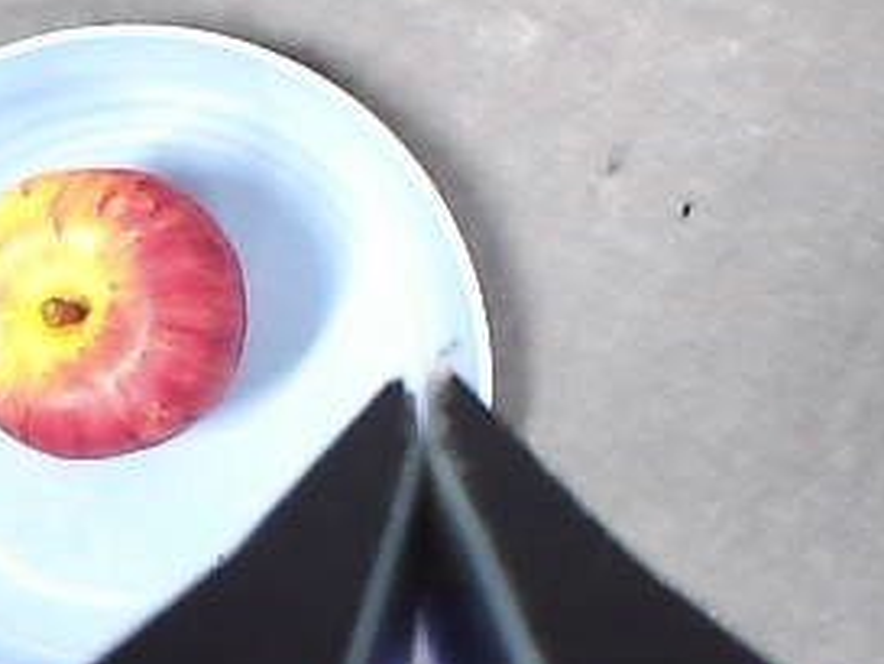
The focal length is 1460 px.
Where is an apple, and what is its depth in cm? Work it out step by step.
Location: (98, 286)
Edge pixels: (95, 170), (95, 455)
Apparent size = 455 - 170 = 285 px
True size ~ 7.1 cm
Distance from the camera = focal length * true size / apparent size = 1460 * 7.1 / 285 = 36.4 cm
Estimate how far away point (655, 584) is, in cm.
9.2
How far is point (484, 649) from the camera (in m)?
0.094
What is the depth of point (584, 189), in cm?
42.2
